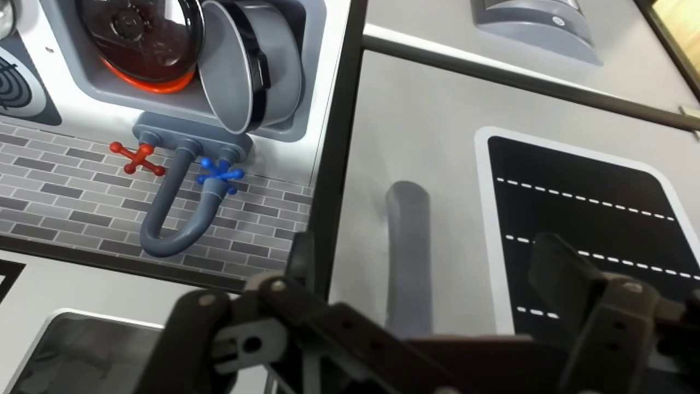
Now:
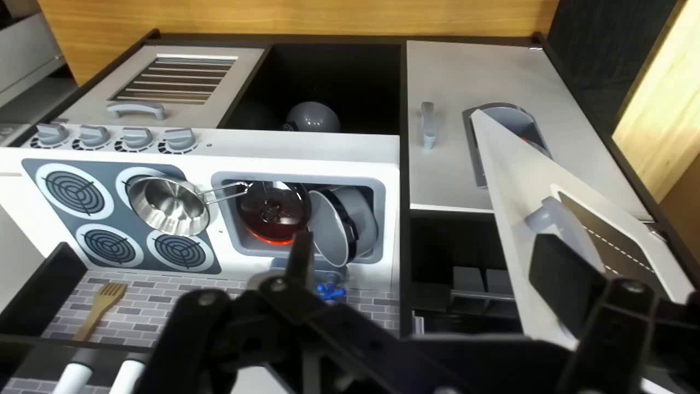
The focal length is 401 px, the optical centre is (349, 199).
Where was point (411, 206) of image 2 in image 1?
[366, 29]
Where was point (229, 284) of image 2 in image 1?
[77, 144]
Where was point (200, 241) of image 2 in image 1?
[17, 61]
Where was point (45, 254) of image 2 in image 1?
out of view
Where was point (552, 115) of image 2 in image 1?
out of view
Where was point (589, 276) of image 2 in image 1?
on the gripper
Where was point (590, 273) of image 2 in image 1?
on the gripper
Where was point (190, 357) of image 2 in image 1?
on the gripper
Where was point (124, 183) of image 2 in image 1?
out of view
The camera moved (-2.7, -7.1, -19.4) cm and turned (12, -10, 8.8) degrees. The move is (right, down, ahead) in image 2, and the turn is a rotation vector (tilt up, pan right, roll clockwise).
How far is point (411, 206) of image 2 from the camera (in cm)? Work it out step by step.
Match in image 1: (366, 29)
Lens distortion: small
With the camera's turn undone = (366, 29) rotated by (-12, 10, -8.8) degrees = (415, 113)
Disparity in y = 113 - 206 = -93 px
Pixels from centre = 113 - 199 = -86 px
Depth = (focal length × move down - pixels from centre × move ahead) / disparity = (401 × (-7.1) - (-86) × (-19.4)) / (-93) = (-2847.1 - 1668.4) / (-93) = -4515.5 / (-93) = 48.6 cm
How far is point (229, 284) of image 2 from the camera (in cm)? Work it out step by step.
Match in image 1: (77, 144)
Lens distortion: small
With the camera's turn undone = (77, 144) rotated by (-12, 10, -8.8) degrees = (170, 263)
Disparity in x = 170 - 229 = -59 px
Pixels from centre = 170 - 349 = -179 px
Depth = (focal length × move right - pixels from centre × move ahead) / disparity = (401 × (-2.7) - (-179) × (-19.4)) / (-59) = (-1082.7 - 3472.6) / (-59) = -4555.3 / (-59) = 77.2 cm
